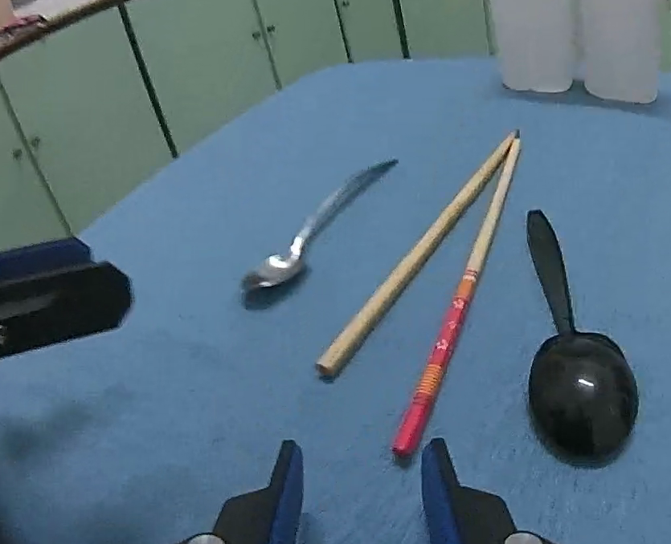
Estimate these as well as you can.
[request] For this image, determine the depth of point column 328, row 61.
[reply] Looks like 2009 mm.
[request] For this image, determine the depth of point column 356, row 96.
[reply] Looks like 474 mm.
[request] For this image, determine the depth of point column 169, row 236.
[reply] Looks like 312 mm.
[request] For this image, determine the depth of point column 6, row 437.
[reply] Looks like 192 mm.
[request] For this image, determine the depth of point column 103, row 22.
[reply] Looks like 1264 mm.
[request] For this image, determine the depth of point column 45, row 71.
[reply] Looks like 1178 mm.
